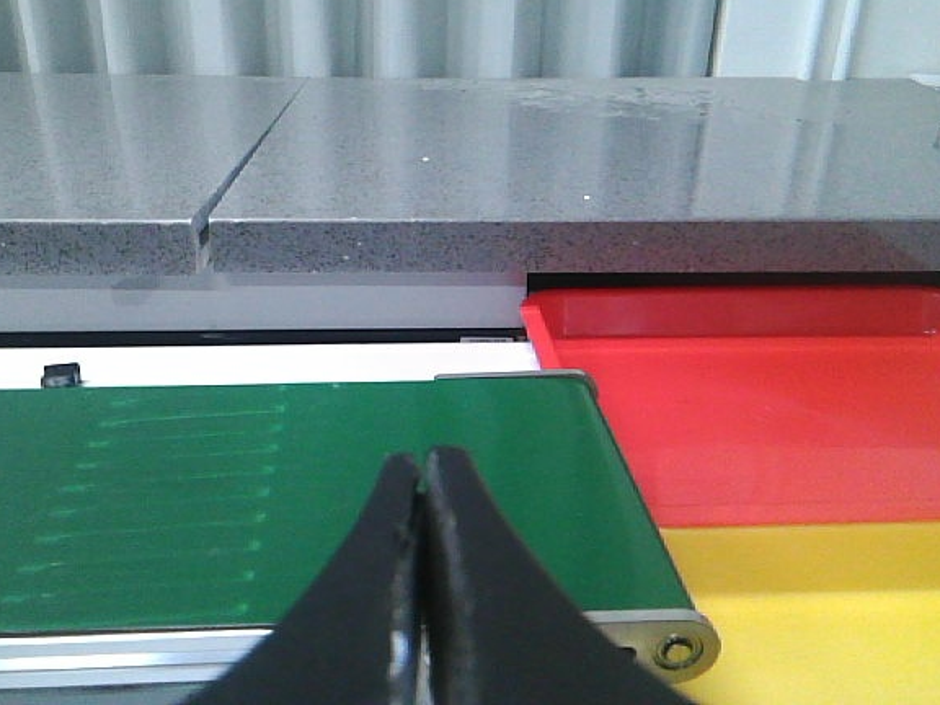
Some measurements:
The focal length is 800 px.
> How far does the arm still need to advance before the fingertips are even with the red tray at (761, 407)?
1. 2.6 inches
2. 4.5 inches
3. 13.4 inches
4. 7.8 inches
3.
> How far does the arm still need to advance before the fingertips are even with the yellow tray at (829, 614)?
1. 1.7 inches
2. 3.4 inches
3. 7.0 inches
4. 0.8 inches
3.
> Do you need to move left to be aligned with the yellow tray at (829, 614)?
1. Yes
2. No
2.
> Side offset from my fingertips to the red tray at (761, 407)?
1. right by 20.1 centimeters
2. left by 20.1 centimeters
1.
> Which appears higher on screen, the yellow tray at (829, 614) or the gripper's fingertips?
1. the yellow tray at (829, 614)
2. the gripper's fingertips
2.
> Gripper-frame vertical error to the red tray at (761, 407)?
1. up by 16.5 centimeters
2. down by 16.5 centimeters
2.
